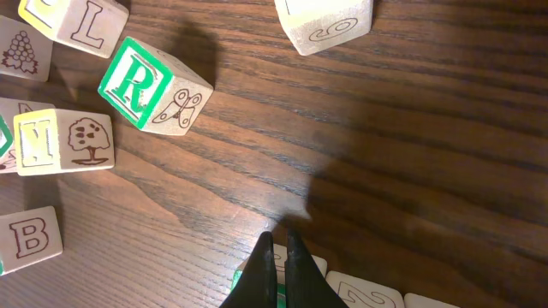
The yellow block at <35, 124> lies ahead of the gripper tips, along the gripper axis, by 5.2 cm.
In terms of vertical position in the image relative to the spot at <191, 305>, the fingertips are further up.
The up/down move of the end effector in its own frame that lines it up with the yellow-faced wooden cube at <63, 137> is 2.4 cm up.
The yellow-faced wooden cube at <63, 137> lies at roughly 12.9 cm from the camera.
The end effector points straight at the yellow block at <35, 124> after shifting 11.2 cm to the left and 2.9 cm up.
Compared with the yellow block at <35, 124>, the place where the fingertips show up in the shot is lower.
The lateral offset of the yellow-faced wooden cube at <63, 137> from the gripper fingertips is 9.8 cm to the left.
